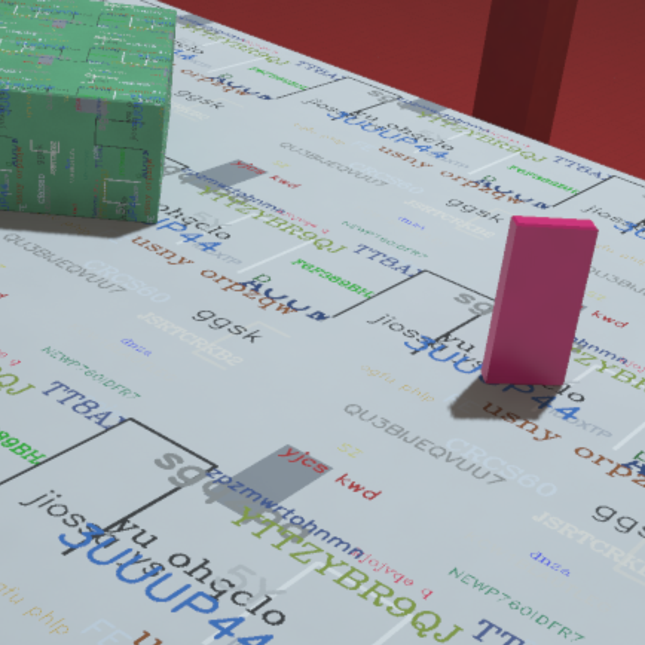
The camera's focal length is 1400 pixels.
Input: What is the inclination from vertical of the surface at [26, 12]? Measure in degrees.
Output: 90
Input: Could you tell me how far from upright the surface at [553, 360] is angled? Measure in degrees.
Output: 0
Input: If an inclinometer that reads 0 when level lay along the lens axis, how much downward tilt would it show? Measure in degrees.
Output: 28
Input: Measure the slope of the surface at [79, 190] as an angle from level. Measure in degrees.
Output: 90
